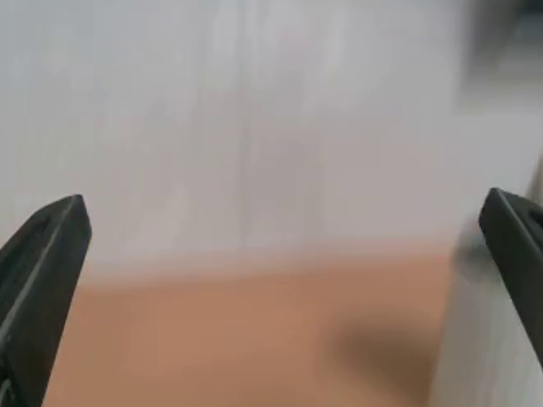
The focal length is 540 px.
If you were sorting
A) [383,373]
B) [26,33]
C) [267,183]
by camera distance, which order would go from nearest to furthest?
[383,373]
[26,33]
[267,183]

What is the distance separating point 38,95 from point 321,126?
46.7 cm

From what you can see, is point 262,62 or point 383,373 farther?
point 262,62

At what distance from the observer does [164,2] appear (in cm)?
78.4

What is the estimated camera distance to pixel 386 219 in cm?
94.7

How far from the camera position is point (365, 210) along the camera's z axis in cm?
100.6

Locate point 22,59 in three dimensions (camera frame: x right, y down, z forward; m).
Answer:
(-0.358, -0.207, 0.749)

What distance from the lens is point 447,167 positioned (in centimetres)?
107.2

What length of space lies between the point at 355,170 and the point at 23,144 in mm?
576

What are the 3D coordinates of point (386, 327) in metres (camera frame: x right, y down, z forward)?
(0.137, 0.147, 0.623)

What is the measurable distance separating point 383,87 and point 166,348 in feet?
2.04

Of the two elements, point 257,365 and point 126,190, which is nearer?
point 257,365

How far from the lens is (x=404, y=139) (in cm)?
101.3

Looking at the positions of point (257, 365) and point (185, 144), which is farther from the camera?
point (185, 144)

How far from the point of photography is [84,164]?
83.0cm

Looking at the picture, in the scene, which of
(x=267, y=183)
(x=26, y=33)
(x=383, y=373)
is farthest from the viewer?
(x=267, y=183)

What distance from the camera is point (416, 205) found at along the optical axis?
3.534ft

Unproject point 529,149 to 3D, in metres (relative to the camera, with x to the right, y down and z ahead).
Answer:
(0.529, -0.111, 1.103)

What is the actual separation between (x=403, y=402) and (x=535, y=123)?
78.5cm

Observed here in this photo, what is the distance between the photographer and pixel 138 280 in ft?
2.30

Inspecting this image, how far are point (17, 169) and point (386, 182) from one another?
0.66 meters

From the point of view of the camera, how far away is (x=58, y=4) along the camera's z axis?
0.74m

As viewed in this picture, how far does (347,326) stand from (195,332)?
0.18 metres
